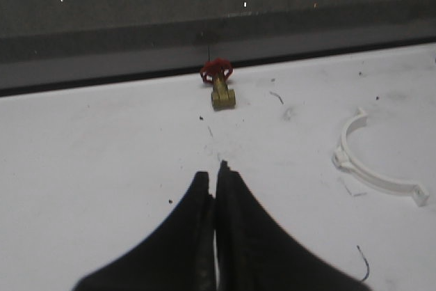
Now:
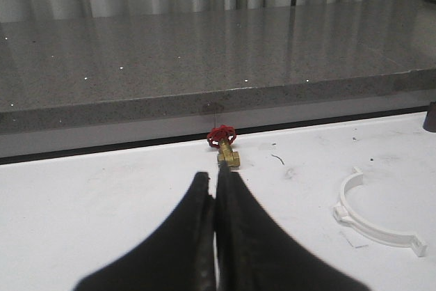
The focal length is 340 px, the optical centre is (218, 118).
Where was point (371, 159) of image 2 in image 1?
[377, 98]
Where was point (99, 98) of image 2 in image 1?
[77, 25]
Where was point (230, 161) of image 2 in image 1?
[225, 100]
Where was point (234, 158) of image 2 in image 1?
[230, 96]
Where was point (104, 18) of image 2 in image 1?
out of view
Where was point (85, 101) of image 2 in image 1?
[61, 29]
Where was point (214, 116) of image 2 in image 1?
[208, 47]
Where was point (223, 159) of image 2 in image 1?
[217, 97]
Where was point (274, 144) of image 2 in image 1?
[273, 80]
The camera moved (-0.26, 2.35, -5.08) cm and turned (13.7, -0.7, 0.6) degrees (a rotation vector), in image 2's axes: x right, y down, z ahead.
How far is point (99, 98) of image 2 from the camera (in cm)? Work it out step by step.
In image 1: (77, 25)
Lens distortion: small
With the camera's turn undone = (77, 25) rotated by (-13.7, 0.7, -0.6) degrees = (86, 110)
Shift in x = 86 − 99 = -13 px
Pixels from centre = 86 − 218 = -132 px
Depth = (focal length × move right − pixels from centre × move ahead) / shift = (340 × (-0.26) − (-132) × (-5.08)) / (-13) = (-88.4 − 670.56) / (-13) = -758.96 / (-13) = 58.4 cm
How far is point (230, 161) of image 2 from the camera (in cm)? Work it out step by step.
In image 1: (225, 100)
Lens distortion: small
With the camera's turn undone = (225, 100) rotated by (-13.7, 0.7, -0.6) degrees = (230, 182)
Shift in y = 182 − 161 = 21 px
Pixels from centre = 182 − 118 = 64 px
Depth = (focal length × move down − pixels from centre × move ahead) / shift = (340 × 2.35 − 64 × (-5.08)) / 21 = (799 − (-325.12)) / 21 = 1124.12 / 21 = 53.5 cm
